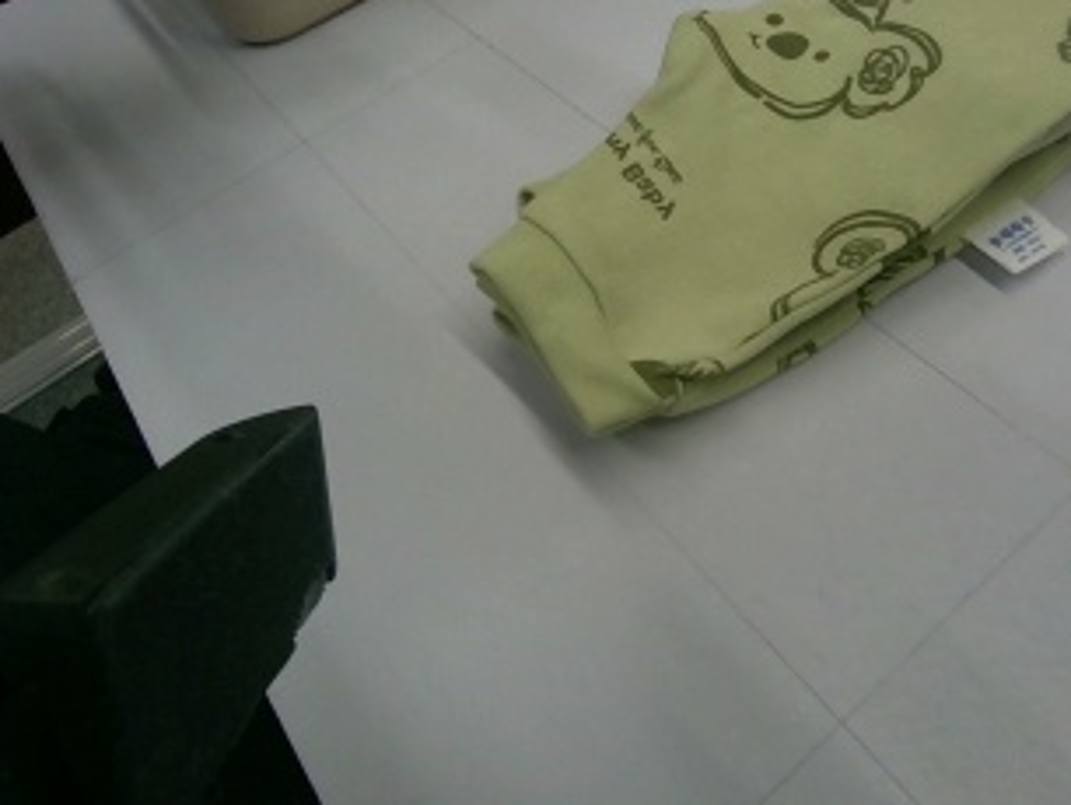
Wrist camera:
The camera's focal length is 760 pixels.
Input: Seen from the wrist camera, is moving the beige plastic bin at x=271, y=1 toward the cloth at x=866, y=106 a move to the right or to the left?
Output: Right.
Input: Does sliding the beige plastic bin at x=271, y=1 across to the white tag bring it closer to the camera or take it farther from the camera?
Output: Closer.
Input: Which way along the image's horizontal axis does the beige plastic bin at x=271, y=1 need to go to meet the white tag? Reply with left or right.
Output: Right.
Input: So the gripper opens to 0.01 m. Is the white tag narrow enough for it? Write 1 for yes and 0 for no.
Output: 0
